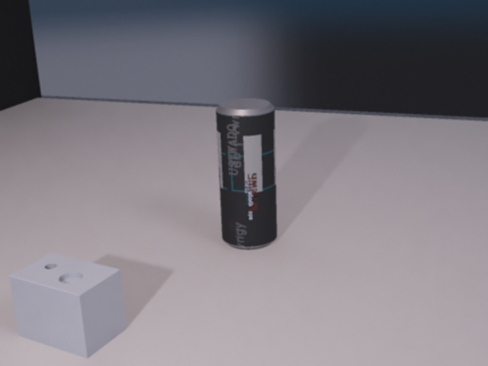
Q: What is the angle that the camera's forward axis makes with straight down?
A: 71 degrees
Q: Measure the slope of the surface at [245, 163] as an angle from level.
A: 90 degrees
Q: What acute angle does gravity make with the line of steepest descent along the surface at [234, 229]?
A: 0 degrees
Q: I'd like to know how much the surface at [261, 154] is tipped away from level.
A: 90 degrees
